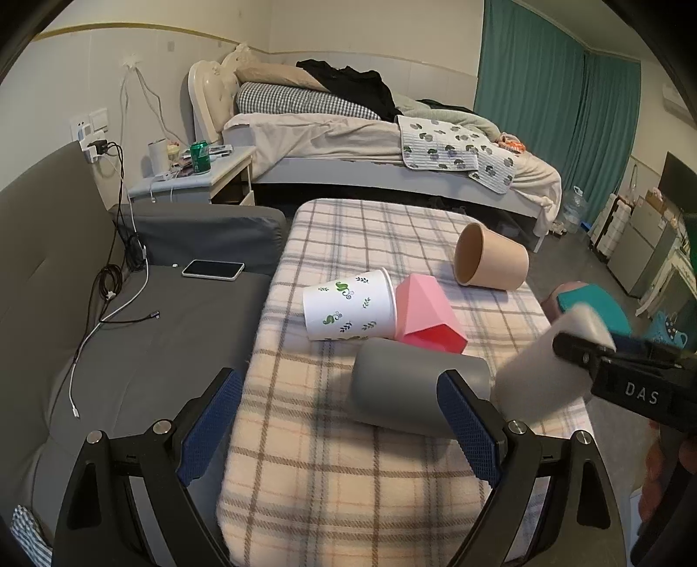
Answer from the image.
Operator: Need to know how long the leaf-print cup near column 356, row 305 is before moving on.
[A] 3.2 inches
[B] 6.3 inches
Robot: A
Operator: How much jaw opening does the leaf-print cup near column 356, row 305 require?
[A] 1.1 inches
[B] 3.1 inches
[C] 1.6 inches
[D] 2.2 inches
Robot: D
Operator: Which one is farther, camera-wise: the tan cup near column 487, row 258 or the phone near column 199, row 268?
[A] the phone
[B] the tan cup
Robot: A
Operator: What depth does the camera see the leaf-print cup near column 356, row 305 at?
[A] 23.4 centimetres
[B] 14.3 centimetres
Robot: A
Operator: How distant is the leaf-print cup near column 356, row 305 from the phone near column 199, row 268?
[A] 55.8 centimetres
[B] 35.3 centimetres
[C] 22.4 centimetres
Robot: A
